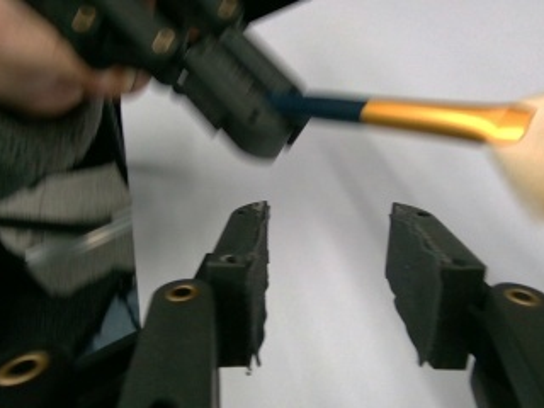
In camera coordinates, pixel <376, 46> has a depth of 13.7 in.
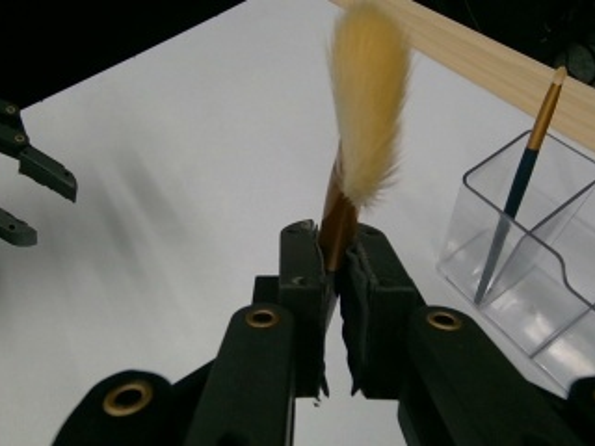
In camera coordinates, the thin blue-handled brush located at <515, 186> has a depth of 9.3 in.
